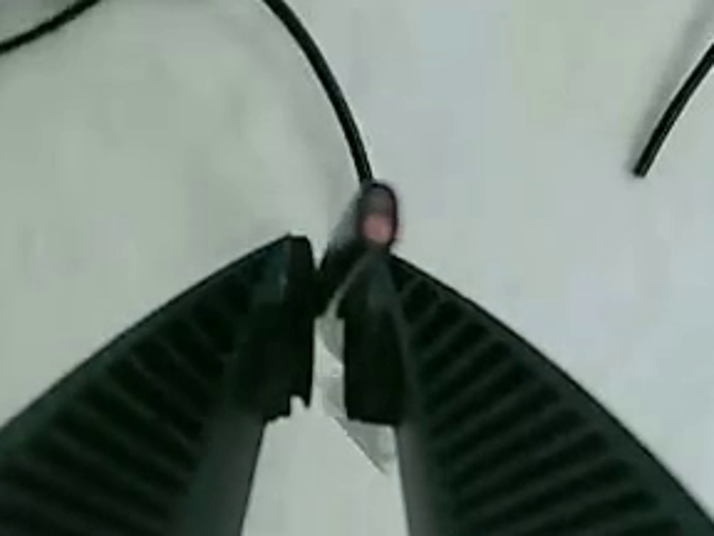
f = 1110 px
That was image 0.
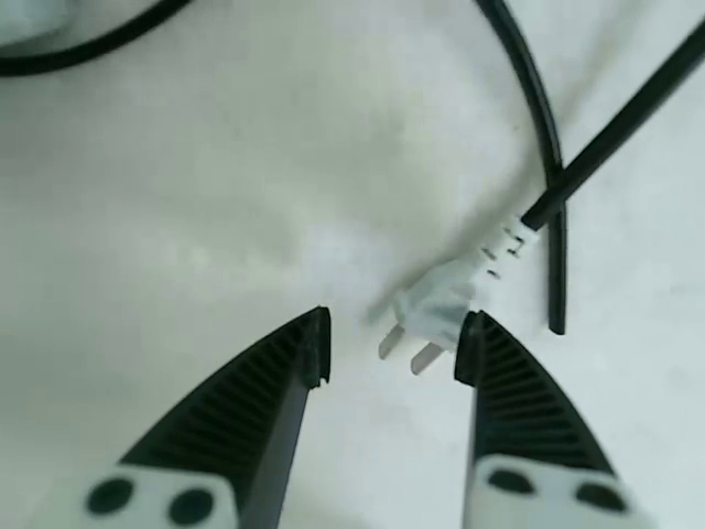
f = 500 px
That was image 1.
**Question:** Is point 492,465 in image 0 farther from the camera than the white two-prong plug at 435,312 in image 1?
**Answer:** Nope

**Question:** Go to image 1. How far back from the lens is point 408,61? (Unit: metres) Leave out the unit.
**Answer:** 0.106

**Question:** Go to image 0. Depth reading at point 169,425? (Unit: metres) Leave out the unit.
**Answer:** 0.105

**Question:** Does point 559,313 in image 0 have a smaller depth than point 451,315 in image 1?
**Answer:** Nope

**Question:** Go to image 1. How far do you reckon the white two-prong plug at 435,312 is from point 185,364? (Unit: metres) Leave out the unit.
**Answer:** 0.080

